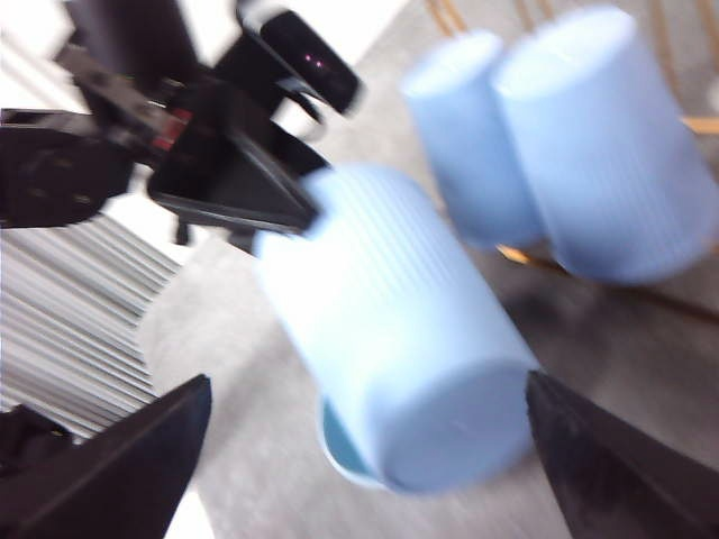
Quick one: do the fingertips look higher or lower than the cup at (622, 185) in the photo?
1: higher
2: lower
2: lower
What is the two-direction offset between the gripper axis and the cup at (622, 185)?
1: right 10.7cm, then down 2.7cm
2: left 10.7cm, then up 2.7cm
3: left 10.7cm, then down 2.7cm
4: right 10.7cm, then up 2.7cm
4: right 10.7cm, then up 2.7cm
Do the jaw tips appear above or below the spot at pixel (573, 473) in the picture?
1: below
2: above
2: above
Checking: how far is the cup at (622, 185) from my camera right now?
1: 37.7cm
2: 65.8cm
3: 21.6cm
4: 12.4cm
3: 21.6cm
